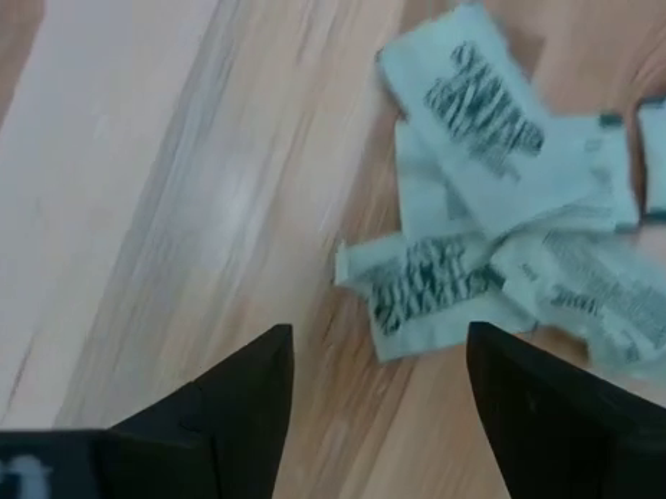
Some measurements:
Operator: Which side, left or right, should the arm veer to avoid clipping the green-and-white packet at [514, 167]?
Robot: Left
Operator: Which way does the green-and-white packet at [514, 167] travel if it's shoved outward, away from the photo's middle, right or left?
Robot: Right
